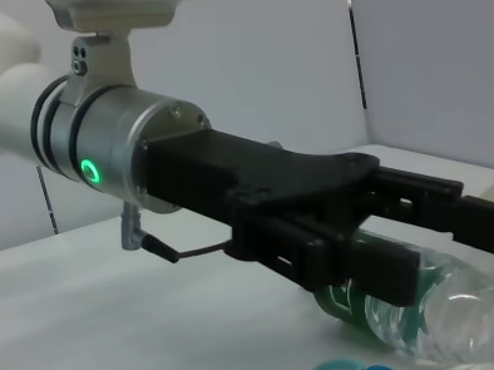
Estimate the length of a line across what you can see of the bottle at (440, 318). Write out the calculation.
Real span ≈ 5.6 cm
Edges: (421, 357), (467, 265)
Apparent span = √((467 − 421)² + (357 − 265)²) = 103 px
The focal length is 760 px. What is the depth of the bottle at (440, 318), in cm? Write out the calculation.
Distance = focal length × real span / apparent span = 760 × 5.6 / 103 = 41.3 cm
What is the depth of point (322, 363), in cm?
45.1
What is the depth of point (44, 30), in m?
0.81
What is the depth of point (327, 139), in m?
0.93
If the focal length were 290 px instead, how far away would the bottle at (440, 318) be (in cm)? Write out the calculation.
Distance = focal length × real span / apparent span = 290 × 5.6 / 103 = 15.8 cm
